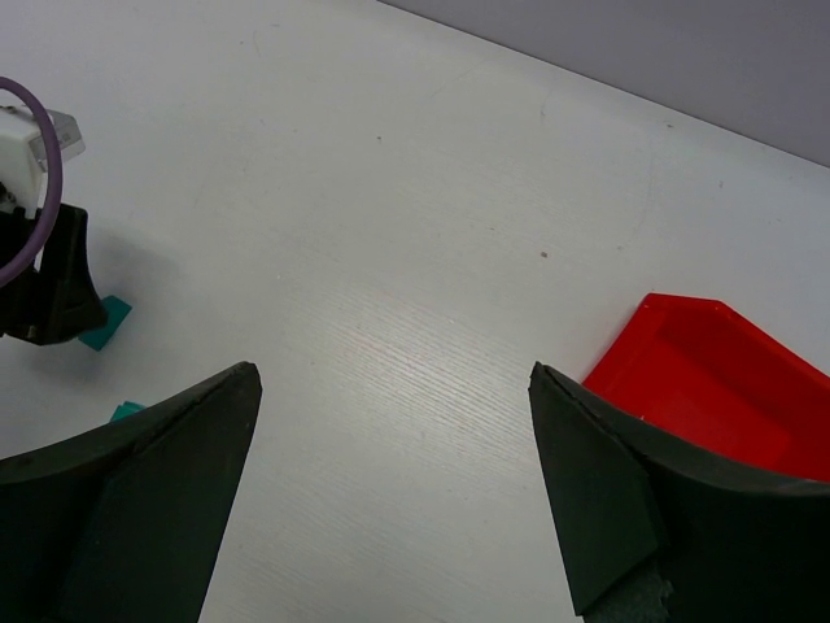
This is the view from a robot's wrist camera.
How far laterally do the gripper fingers have to travel to be aligned with the teal block at [113, 314]?
27.6 centimeters left

How far forward must the end effector still travel before its fingertips draw level with the red plastic bin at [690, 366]?
17.1 centimeters

Suppose you drive the end effector forward by 9 centimeters. Would you still come up short of the teal block at [113, 314]?
yep

Please say if the red plastic bin is on the left or right of the tool.
right

